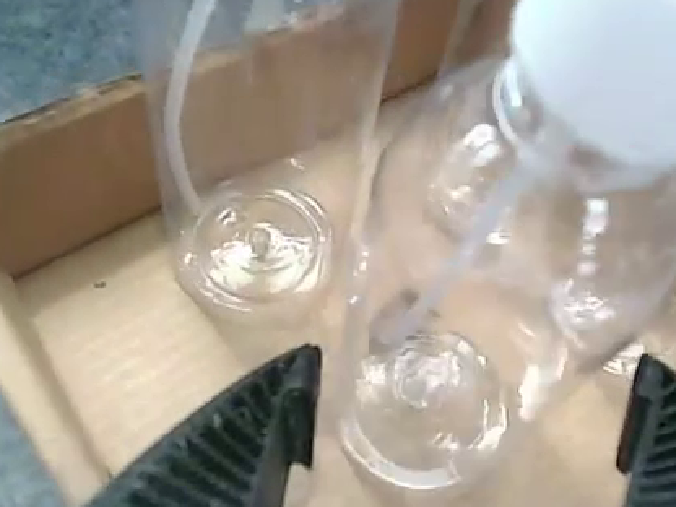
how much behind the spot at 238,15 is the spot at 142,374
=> 5.6 centimetres
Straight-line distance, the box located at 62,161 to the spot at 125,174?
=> 1.6 centimetres
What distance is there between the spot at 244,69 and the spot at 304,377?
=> 4.9 centimetres
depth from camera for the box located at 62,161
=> 15.5 centimetres
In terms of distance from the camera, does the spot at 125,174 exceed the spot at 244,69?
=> yes
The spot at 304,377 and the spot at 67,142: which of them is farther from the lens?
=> the spot at 67,142
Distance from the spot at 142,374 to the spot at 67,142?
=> 5.2 centimetres
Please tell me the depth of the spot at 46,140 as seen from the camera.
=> 15.0 centimetres
